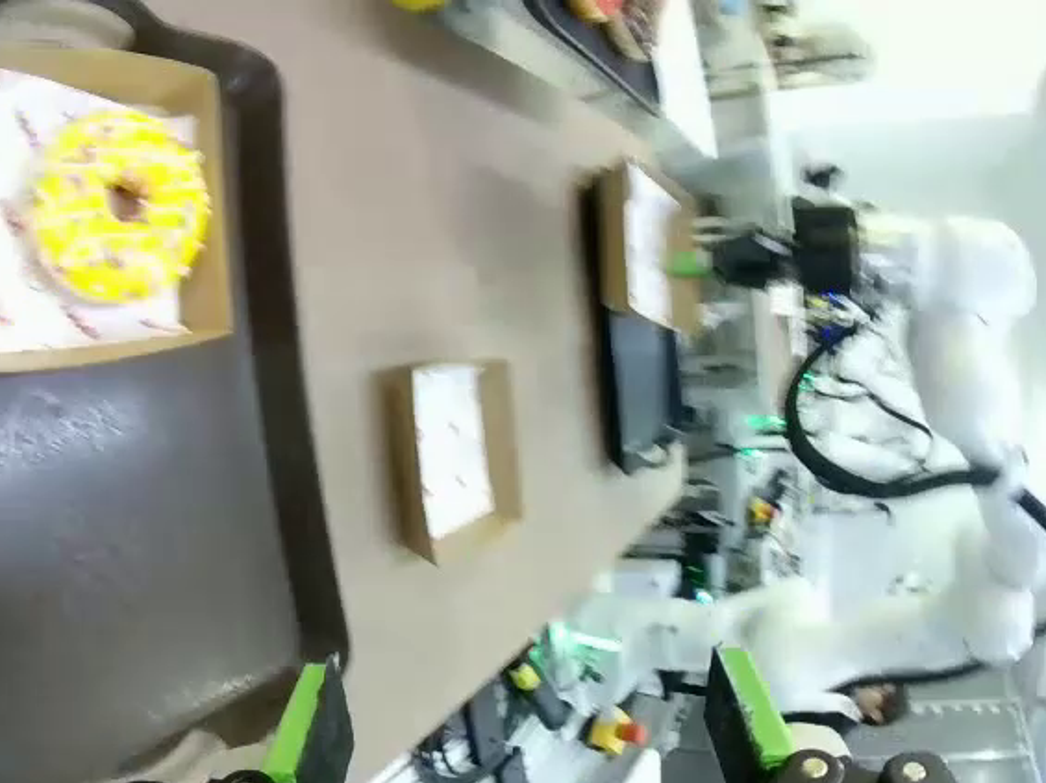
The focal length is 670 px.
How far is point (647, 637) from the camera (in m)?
1.023
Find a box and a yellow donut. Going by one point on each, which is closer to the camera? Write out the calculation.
Box: at (482, 445), depth: about 57.5 cm
Yellow donut: at (119, 198), depth: about 24.8 cm
Depths: 24.8 < 57.5
Answer: yellow donut
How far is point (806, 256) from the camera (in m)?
0.544
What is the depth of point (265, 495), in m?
0.365
